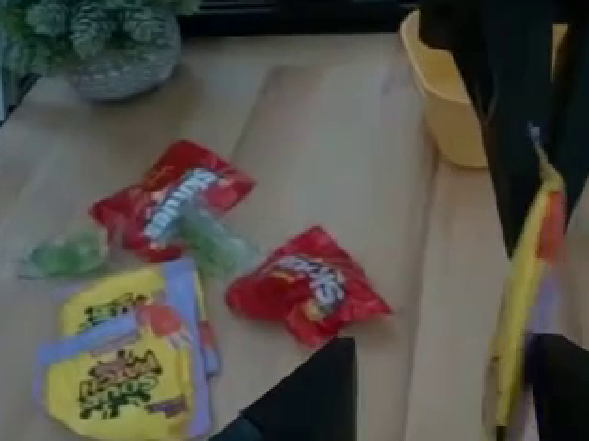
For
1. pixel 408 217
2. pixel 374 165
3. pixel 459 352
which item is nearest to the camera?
pixel 459 352

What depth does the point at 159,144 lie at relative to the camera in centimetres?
44.4

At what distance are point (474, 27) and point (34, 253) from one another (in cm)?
32.2

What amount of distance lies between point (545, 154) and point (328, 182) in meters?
0.26

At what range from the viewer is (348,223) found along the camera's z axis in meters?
0.36

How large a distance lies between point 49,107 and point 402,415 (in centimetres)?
37.8

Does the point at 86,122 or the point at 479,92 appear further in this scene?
the point at 86,122

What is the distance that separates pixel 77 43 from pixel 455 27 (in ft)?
1.00

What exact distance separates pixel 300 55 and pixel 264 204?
6.31 inches

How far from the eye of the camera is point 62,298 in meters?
0.36

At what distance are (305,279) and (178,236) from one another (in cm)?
10.3

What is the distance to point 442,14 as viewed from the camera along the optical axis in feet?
0.52

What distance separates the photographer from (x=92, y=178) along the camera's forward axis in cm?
43.5

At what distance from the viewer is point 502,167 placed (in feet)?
0.45

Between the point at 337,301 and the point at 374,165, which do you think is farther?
the point at 374,165

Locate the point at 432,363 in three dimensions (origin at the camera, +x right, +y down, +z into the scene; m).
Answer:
(0.067, 0.069, 0.285)

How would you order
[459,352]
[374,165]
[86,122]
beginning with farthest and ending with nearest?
1. [86,122]
2. [374,165]
3. [459,352]

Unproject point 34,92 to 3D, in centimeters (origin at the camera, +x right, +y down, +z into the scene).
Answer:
(-20.6, -10.2, 52.5)

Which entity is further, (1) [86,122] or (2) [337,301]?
(1) [86,122]

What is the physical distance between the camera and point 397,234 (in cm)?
34.4

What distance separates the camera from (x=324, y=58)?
0.48m

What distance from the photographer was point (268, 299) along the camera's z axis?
1.035ft

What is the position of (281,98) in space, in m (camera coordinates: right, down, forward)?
(-0.008, -0.088, 0.453)
